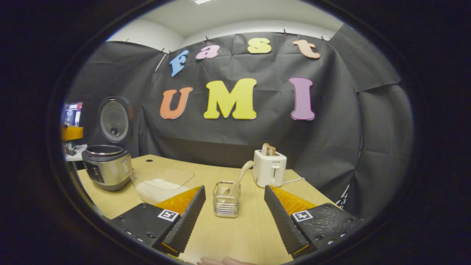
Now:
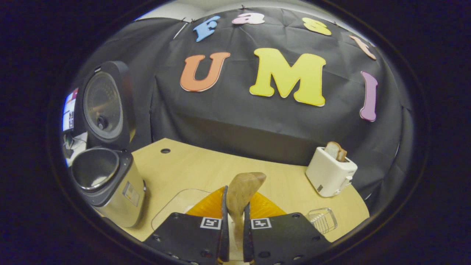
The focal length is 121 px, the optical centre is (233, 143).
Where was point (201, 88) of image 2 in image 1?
[173, 116]
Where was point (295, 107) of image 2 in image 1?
[234, 123]
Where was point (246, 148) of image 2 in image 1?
[205, 157]
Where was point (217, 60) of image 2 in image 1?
[184, 94]
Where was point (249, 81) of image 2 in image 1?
[203, 109]
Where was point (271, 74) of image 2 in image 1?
[216, 101]
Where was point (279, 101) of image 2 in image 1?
[223, 120]
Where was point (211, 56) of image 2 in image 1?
[180, 90]
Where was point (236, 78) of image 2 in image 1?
[195, 107]
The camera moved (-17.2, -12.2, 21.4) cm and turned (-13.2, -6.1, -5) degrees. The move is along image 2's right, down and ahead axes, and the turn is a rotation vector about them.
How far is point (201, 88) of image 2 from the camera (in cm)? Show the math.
Same point in image 1: (173, 116)
Lens distortion: too large to triangulate
Depth ≈ 61.5 cm
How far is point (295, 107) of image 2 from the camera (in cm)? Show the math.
Same point in image 1: (234, 123)
Lens distortion: too large to triangulate
Depth ≈ 46.5 cm
